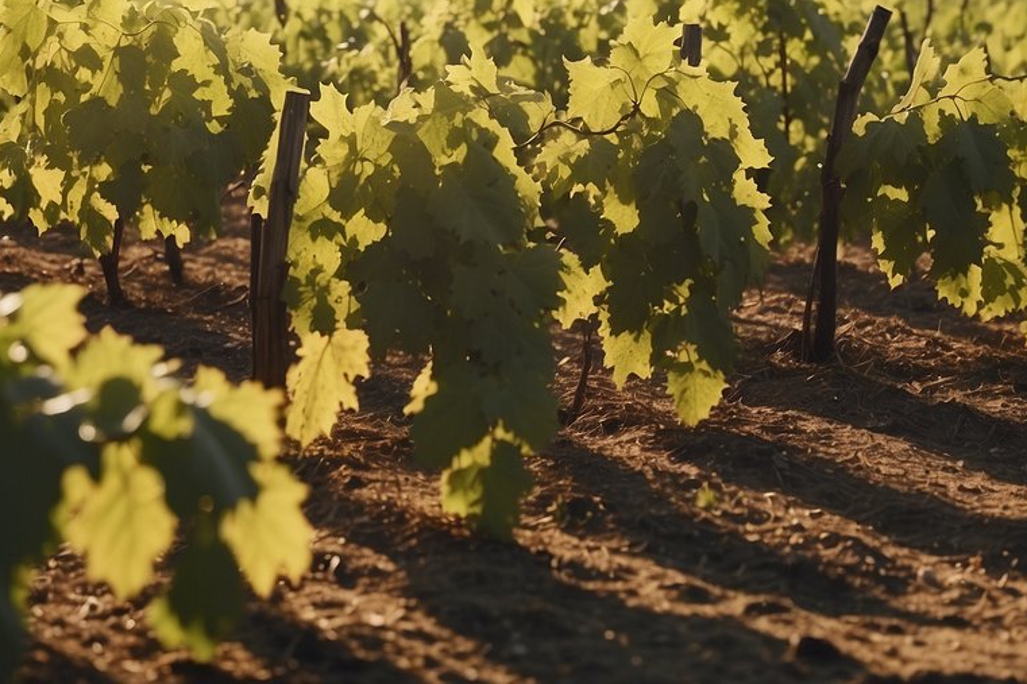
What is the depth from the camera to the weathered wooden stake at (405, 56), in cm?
768.4
